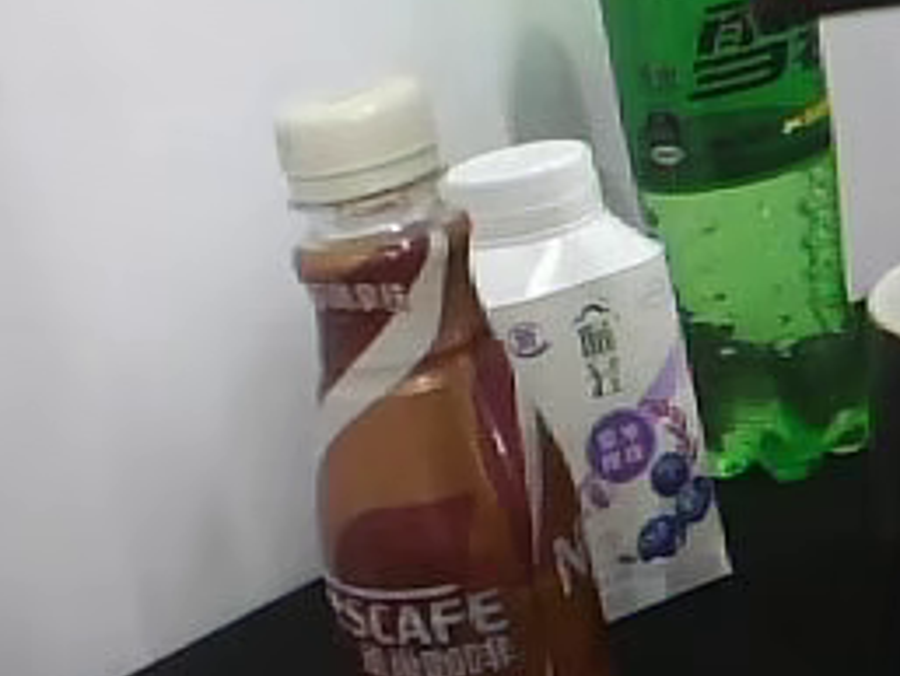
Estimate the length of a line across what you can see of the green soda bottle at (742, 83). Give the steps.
Real size: about 5.7 cm
Edge pixels: (619, 108), (825, 67)
Apparent size = sqrt((825 - 619)^2 + (108 - 67)^2) = 210 px
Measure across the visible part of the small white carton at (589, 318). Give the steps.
Real size: about 12.4 cm
Edge pixels: (521, 144), (695, 588)
Apparent size = sqrt((695 - 521)^2 + (588 - 144)^2) = 477 px
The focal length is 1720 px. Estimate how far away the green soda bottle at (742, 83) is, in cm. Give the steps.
Distance = focal length * real size / apparent size = 1720 * 5.7 / 210 = 46.7 cm
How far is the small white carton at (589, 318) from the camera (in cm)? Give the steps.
Distance = focal length * real size / apparent size = 1720 * 12.4 / 477 = 44.7 cm
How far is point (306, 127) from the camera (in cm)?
32.6
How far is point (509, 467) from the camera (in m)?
0.34
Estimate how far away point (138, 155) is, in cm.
46.2
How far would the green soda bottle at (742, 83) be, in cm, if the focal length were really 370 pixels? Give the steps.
Distance = focal length * real size / apparent size = 370 * 5.7 / 210 = 10.0 cm
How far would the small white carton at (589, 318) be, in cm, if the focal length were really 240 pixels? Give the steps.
Distance = focal length * real size / apparent size = 240 * 12.4 / 477 = 6.2 cm
